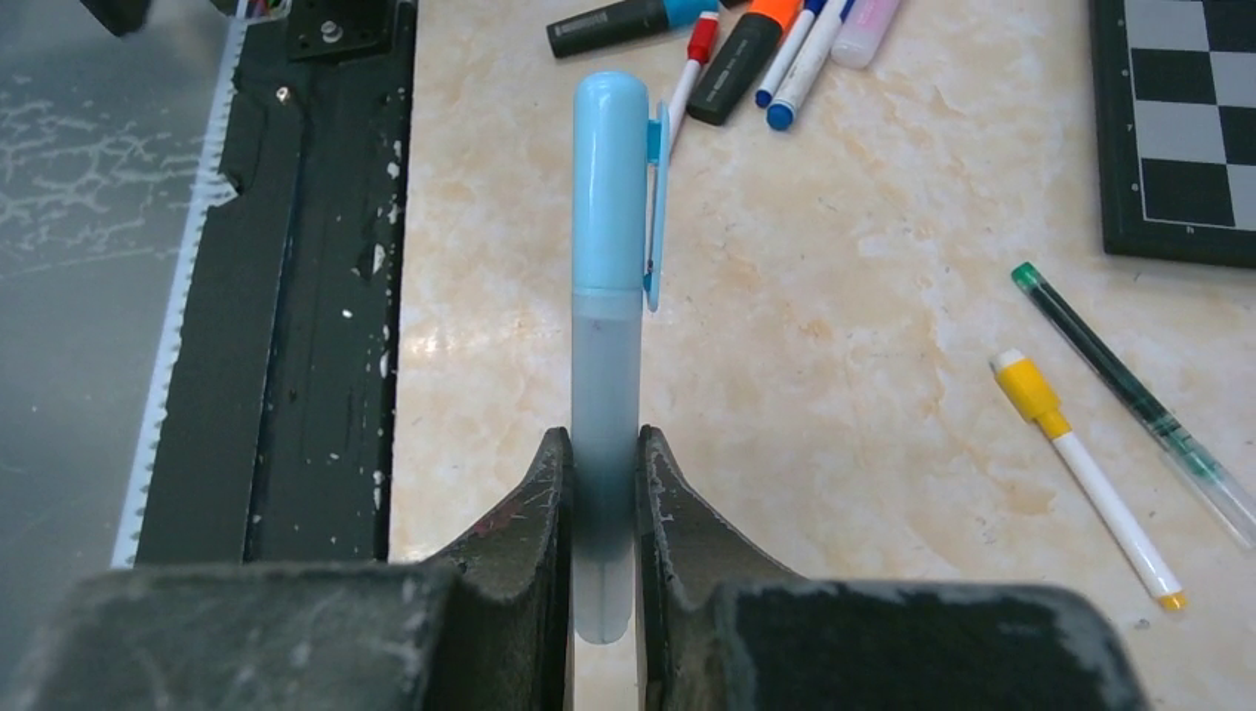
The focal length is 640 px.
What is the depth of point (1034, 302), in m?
0.299
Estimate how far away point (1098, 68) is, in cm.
32.5
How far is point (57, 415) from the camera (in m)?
0.329
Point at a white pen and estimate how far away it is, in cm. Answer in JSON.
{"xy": [1018, 376], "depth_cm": 27.5}
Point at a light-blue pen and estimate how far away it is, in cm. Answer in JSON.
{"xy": [621, 137], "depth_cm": 11.6}
